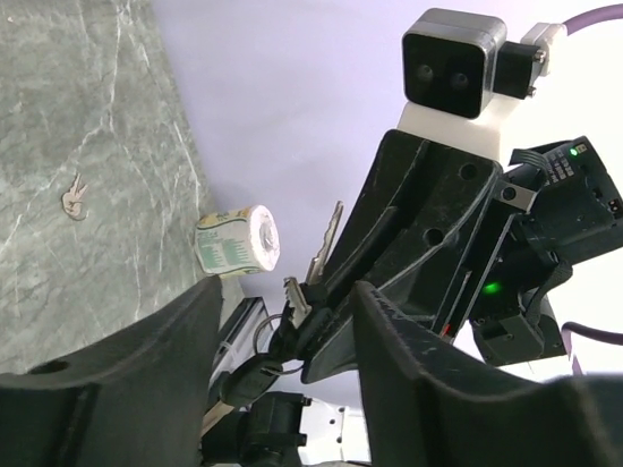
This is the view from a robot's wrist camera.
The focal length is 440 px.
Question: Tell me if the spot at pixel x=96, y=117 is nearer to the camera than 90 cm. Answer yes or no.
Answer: yes

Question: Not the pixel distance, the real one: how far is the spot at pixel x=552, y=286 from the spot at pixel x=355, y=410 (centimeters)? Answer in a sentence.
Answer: The real-world distance between the spot at pixel x=552, y=286 and the spot at pixel x=355, y=410 is approximately 32 cm.

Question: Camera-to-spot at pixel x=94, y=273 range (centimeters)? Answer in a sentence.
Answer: In camera coordinates, the spot at pixel x=94, y=273 has a depth of 45 cm.

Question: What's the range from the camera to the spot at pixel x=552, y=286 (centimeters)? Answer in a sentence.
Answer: In camera coordinates, the spot at pixel x=552, y=286 has a depth of 29 cm.

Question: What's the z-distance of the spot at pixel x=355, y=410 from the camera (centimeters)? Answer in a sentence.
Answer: Seen from the camera, the spot at pixel x=355, y=410 lies at a depth of 53 cm.

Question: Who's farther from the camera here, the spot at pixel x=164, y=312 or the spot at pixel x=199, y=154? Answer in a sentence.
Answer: Between the spot at pixel x=164, y=312 and the spot at pixel x=199, y=154, the more distant from the lens is the spot at pixel x=199, y=154.

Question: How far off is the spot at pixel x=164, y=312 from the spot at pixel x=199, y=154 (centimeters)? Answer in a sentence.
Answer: The vector from the spot at pixel x=199, y=154 to the spot at pixel x=164, y=312 has a length of 63 cm.

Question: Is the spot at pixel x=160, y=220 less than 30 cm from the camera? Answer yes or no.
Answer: no

